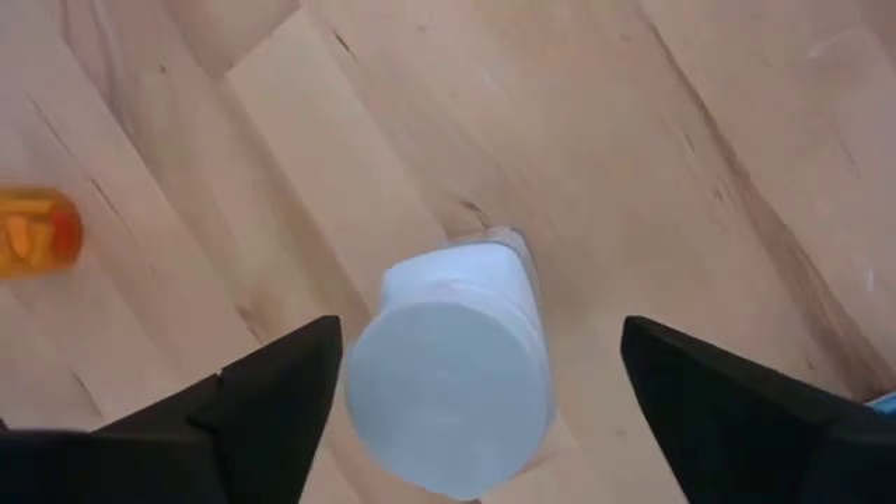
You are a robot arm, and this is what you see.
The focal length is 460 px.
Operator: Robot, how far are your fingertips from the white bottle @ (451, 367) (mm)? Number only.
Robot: 26
